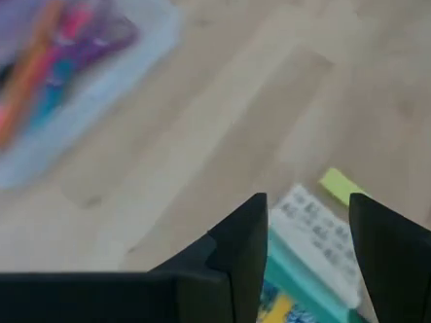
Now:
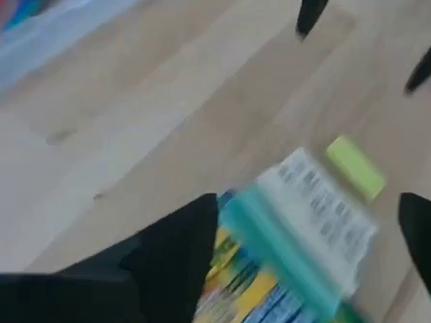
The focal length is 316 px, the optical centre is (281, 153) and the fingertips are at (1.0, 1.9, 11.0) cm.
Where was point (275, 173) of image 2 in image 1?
[280, 209]
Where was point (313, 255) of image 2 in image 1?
[321, 274]
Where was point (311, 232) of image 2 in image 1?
[317, 254]
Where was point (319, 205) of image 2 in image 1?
[322, 230]
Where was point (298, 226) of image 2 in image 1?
[305, 250]
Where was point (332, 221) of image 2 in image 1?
[334, 242]
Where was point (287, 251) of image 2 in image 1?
[299, 274]
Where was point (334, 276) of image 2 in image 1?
[341, 292]
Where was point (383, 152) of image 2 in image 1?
[370, 176]
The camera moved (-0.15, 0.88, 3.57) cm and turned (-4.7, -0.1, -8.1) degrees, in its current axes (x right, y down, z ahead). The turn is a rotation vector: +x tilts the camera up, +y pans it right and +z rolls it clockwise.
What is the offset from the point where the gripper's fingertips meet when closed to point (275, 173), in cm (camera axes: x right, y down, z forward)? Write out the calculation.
In image 1: (280, 209)
Lens distortion: small
With the camera's turn undone = (280, 209) rotated by (4.7, 0.1, 8.1) degrees = (275, 182)
Disparity in y = 182 - 173 = 9 px, too small to triangulate
Depth by eye ≈ 19.9 cm
Right of the camera = (x - centre x) * depth / focal length = (275 - 281) * 19.9 / 316 = -0.4 cm
Down from the camera = (y - centre y) * depth / focal length = (173 - 153) * 19.9 / 316 = 1.3 cm
From the fingertips = (right, down, depth) - fingertips = (-0.4, 1.3, 19.9) - (1.0, 1.9, 11.0) = (-1.4, -0.6, 8.9) cm
Would closing now pinch that exact spot? no
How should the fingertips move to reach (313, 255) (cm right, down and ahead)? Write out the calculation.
In image 1: (321, 274)
Lens distortion: small
With the camera's turn undone = (321, 274) rotated by (4.7, 0.1, 8.1) degrees = (305, 250)
Disparity in x = 305 - 313 = -8 px, too small to triangulate
Depth by eye ≈ 16.2 cm
Right of the camera = (x - centre x) * depth / focal length = (313 - 281) * 16.2 / 316 = 1.6 cm
Down from the camera = (y - centre y) * depth / focal length = (255 - 153) * 16.2 / 316 = 5.2 cm
From the fingertips = (right, down, depth) - fingertips = (1.6, 5.2, 16.2) - (1.0, 1.9, 11.0) = (0.6, 3.3, 5.2) cm
Would closing now pinch that exact spot? no
